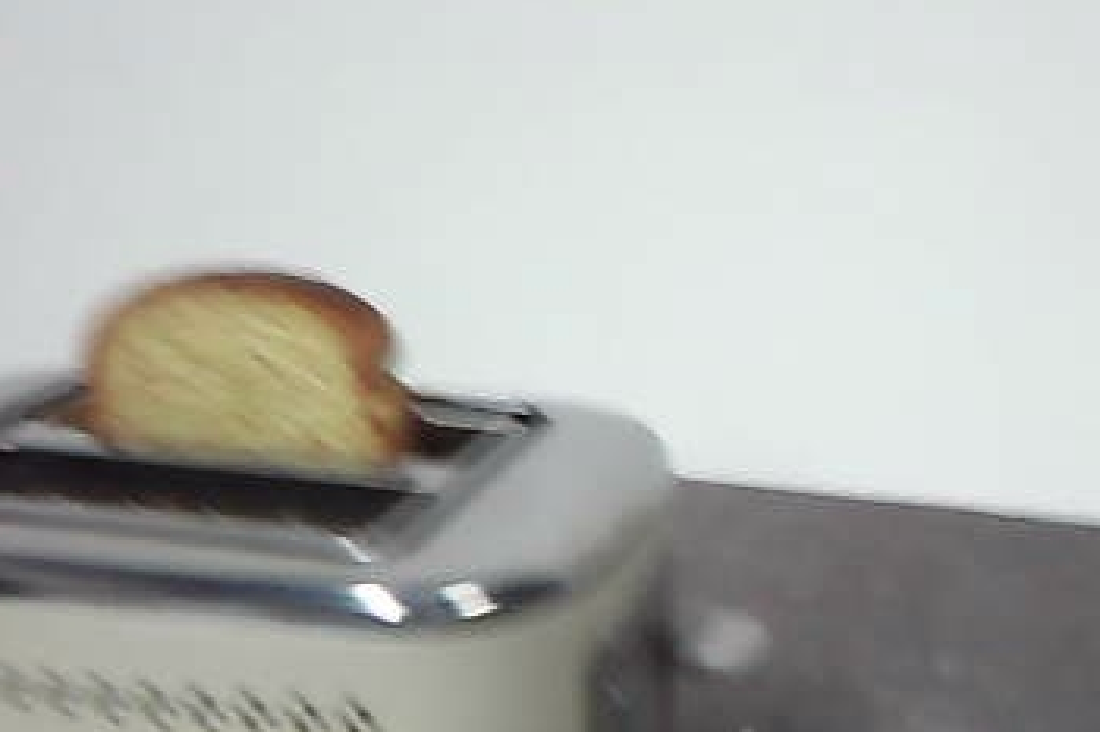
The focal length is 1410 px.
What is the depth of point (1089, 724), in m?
0.609
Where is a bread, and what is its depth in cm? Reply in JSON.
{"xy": [209, 366], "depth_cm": 41.5}
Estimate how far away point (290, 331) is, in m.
0.411
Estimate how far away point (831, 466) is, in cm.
81.4
